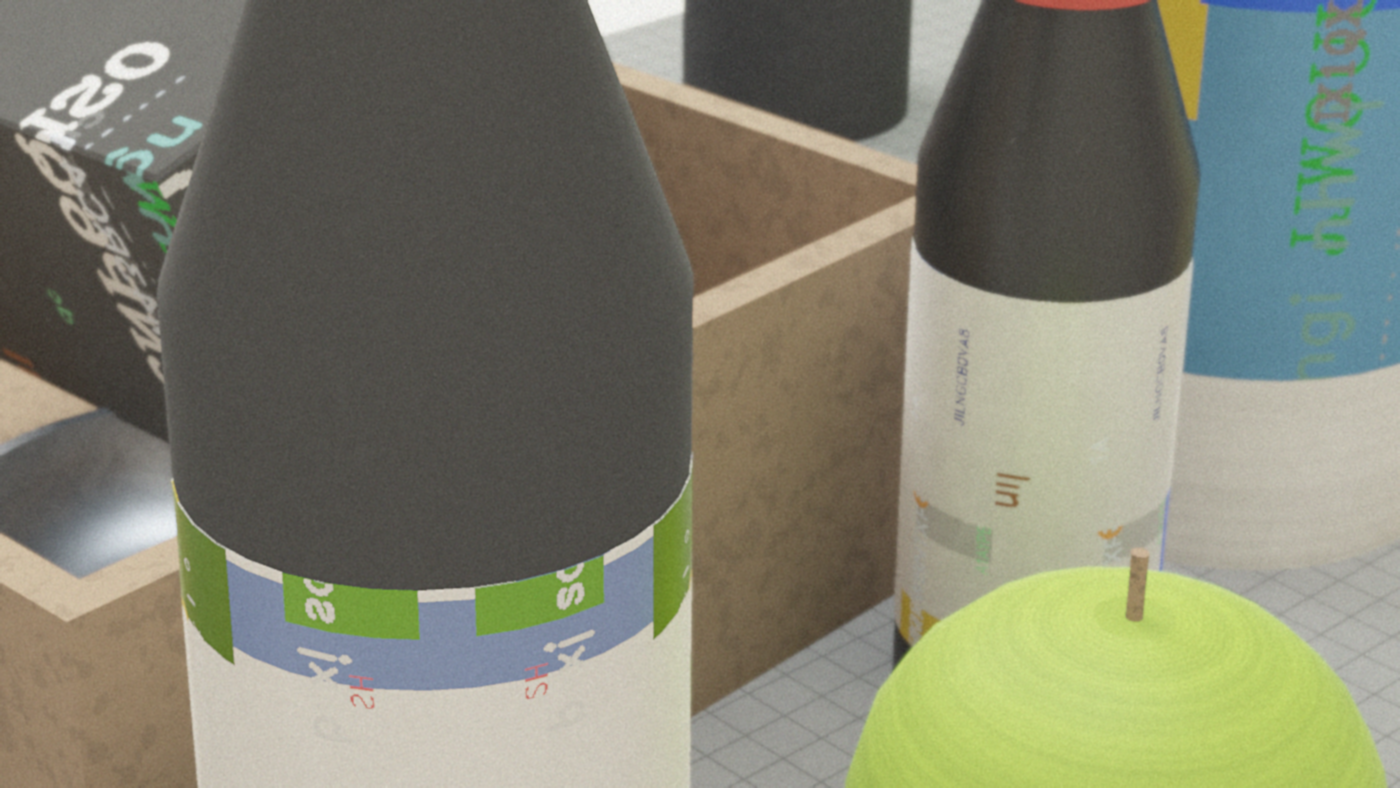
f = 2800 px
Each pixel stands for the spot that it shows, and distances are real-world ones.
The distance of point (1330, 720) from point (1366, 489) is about 16.0 centimetres.
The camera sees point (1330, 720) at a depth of 37.5 centimetres.
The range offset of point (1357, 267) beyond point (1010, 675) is 12.9 centimetres.
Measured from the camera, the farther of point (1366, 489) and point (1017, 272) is point (1366, 489).
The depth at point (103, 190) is 44.5 centimetres.
